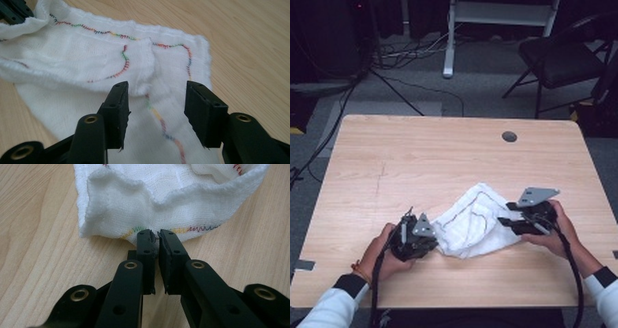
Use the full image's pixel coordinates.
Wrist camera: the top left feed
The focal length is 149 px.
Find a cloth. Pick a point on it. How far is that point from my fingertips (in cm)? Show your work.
Where the fingertips would meet: at (156, 93), depth ≈ 11.2 cm
Cloth: at (103, 61), depth ≈ 17.1 cm
Forward = object depth - fingertip depth = 17.1 - 11.2 = 5.9 cm
Right of the fingertips ≈ -5.7 cm
Down from the fingertips ≈ -3.2 cm
Straight-line distance = √(forward² + right² + down²) = √(5.9² + (-5.7)² + (-3.2)²) = 8.8 cm
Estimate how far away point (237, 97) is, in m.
0.168
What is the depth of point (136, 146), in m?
0.132
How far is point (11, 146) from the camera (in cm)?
12.3
